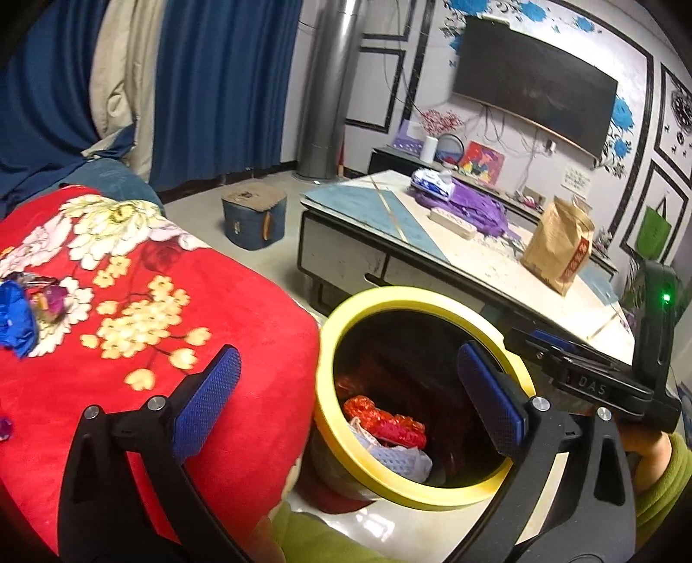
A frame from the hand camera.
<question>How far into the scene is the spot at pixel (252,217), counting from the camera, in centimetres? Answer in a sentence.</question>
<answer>The distance between the lens and the spot at pixel (252,217) is 115.0 centimetres.</answer>
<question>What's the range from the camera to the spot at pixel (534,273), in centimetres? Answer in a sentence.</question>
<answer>The estimated depth of the spot at pixel (534,273) from the camera is 66.6 centimetres.</answer>
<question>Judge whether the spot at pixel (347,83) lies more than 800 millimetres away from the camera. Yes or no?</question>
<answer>yes</answer>
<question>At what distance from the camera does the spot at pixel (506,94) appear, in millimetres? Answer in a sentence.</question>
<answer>The range from the camera to the spot at pixel (506,94) is 1309 millimetres.</answer>
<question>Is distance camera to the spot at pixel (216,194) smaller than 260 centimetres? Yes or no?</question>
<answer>yes</answer>
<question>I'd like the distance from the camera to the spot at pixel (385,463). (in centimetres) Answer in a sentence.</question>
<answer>From the lens, the spot at pixel (385,463) is about 28.7 centimetres away.</answer>
